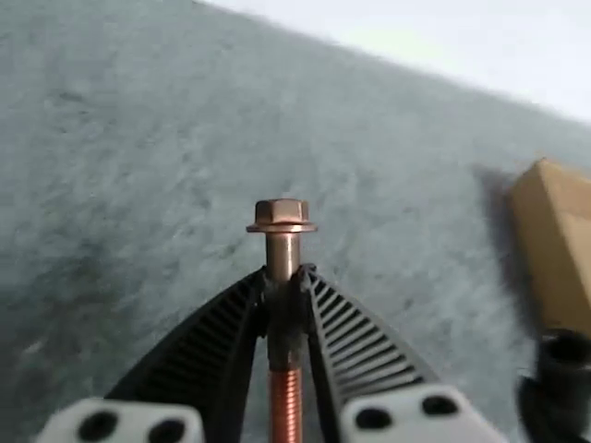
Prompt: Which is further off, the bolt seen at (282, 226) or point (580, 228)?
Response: The farther one is point (580, 228).

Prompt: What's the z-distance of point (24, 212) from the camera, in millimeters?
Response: About 214 mm.

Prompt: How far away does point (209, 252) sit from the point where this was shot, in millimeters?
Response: 234 mm.

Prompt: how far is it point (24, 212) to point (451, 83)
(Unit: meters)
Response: 0.421 m

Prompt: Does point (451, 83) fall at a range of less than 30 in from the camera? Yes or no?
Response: Yes.

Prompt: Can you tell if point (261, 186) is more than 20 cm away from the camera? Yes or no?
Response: Yes.

